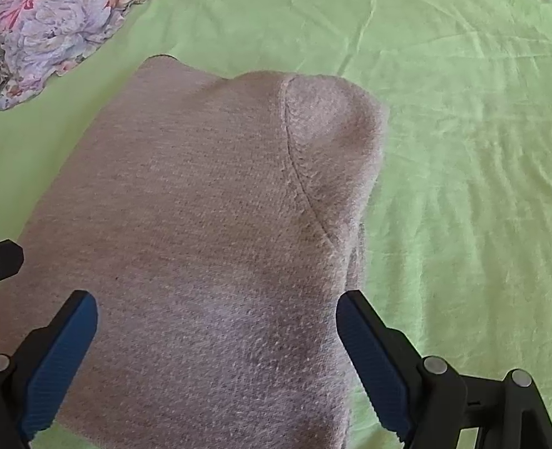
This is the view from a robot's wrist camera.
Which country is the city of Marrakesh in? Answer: Morocco
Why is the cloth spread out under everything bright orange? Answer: It isn't orange; it's light green.
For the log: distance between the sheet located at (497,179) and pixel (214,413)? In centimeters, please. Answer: 25.1 cm
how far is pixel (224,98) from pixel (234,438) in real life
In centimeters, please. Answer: 21.9 cm
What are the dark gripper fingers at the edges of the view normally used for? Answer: Grasping and holding objects
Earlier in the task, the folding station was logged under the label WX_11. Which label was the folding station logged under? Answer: WX_11
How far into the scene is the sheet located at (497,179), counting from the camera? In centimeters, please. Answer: 23.0 cm
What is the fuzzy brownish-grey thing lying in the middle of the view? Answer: It looks like a folded piece of soft fabric, possibly a garment or a cloth.
